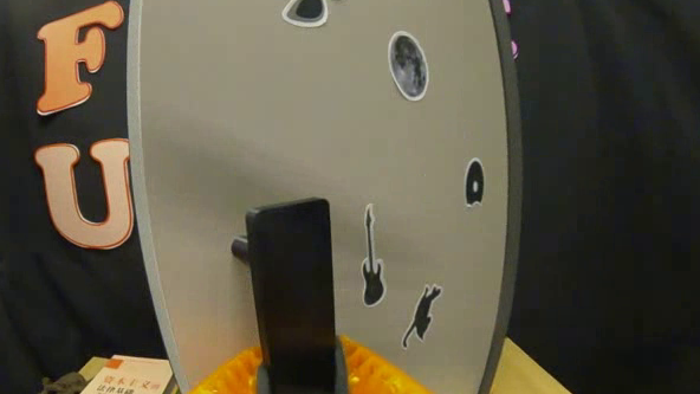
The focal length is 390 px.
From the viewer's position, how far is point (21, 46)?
609 mm

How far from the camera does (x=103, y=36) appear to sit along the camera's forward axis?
25.48 inches

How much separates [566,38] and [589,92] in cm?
18.8

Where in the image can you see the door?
(270, 96)

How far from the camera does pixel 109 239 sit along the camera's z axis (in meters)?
0.725

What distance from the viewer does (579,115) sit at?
3.029 feet

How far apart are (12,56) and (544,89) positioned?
1370 mm

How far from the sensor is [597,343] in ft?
3.273

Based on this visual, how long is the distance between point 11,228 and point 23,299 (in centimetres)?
21.5

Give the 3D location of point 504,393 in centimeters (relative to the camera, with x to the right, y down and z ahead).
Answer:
(34.0, 47.5, 67.7)

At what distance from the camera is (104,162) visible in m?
0.696

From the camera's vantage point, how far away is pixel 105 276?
73.7 cm

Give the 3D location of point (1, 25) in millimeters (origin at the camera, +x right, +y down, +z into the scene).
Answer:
(-868, -499, 581)

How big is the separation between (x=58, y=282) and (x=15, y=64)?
0.624 m

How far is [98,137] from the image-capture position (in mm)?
686

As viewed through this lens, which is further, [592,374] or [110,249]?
[592,374]

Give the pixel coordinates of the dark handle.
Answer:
(293, 309)

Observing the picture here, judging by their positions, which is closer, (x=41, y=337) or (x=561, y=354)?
(x=41, y=337)
